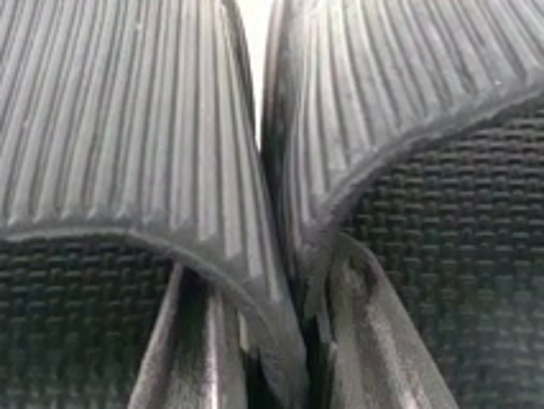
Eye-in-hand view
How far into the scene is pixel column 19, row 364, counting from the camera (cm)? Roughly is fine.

11

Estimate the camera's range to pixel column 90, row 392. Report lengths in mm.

106

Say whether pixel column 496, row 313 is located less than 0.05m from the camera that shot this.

No

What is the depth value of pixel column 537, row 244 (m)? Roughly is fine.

0.12

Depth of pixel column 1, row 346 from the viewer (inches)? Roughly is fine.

4

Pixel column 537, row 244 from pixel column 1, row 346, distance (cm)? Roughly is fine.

8

